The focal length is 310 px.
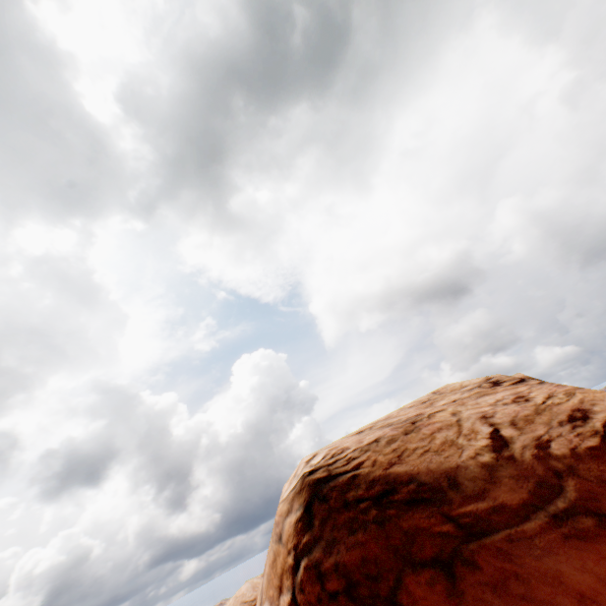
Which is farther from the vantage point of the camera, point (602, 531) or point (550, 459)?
point (550, 459)

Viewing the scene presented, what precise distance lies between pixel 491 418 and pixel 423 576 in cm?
391

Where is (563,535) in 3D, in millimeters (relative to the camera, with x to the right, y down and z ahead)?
(3623, 3255, 4393)

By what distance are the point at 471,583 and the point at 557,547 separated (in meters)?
1.28

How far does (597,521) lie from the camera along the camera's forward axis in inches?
175

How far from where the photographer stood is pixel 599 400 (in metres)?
6.72

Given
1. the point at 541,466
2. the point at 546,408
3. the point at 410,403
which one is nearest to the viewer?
the point at 541,466

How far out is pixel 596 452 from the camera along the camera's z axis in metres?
5.38

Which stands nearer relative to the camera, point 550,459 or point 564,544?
point 564,544

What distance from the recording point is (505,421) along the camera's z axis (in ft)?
22.6

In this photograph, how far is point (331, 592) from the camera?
4.79 meters

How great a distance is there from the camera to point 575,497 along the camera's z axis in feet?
15.8

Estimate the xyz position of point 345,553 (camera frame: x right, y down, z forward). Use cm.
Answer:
(68, 399, 501)

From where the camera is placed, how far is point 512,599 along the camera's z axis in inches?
157

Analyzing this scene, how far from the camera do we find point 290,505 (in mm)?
6028

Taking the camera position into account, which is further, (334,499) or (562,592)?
(334,499)

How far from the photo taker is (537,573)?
4082mm

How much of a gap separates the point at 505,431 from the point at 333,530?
4067 millimetres

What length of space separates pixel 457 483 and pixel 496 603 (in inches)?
61.6

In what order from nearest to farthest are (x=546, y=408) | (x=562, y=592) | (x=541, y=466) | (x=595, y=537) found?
(x=562, y=592) < (x=595, y=537) < (x=541, y=466) < (x=546, y=408)

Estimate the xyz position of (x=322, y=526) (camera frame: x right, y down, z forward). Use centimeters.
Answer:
(33, 386, 541)

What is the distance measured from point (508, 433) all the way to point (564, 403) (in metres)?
1.70

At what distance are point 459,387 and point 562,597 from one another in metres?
8.25
